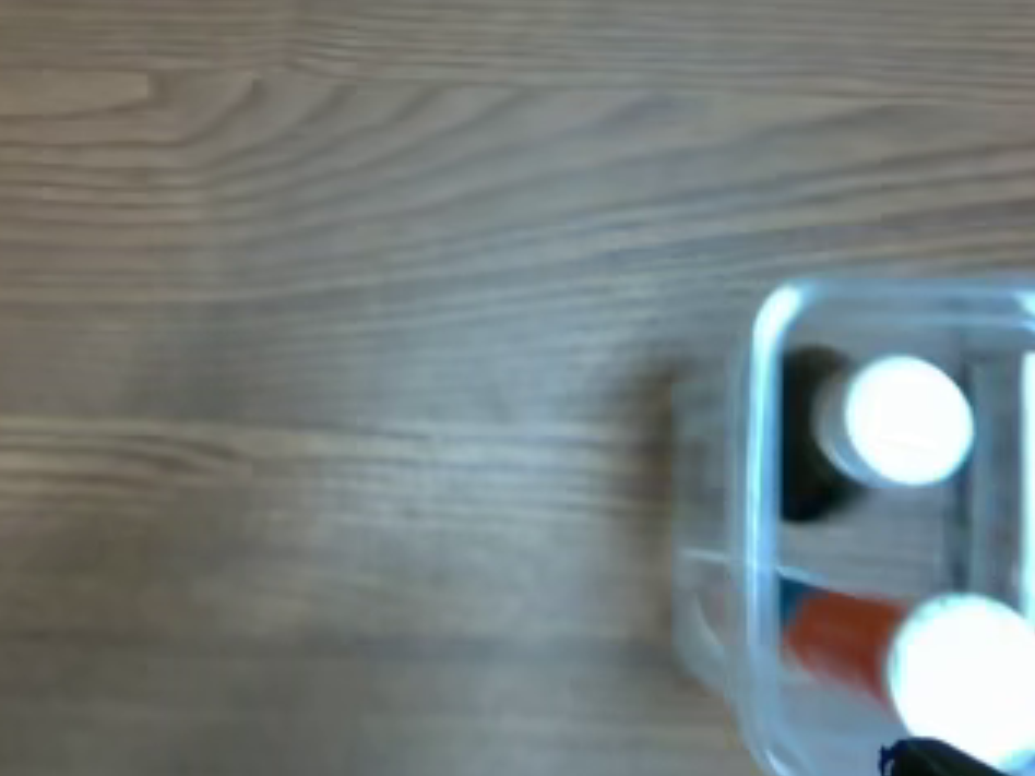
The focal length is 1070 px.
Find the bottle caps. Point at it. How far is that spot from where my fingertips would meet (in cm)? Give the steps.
Where the fingertips would meet: pixel (350, 775), depth ~ 9.5 cm
Bottle caps: pixel (912, 420), depth ~ 25.2 cm
Ahead = object depth - fingertip depth = 25.2 - 9.5 = 15.7 cm
Right of the fingertips ~ 13.2 cm
Down from the fingertips ~ -2.9 cm
Distance = sqrt(ahead**2 + right**2 + down**2) = sqrt(15.7**2 + 13.2**2 + (-2.9)**2) = 20.7 cm
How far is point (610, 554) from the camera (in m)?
0.362
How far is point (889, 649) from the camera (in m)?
0.227
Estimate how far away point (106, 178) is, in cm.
37.1
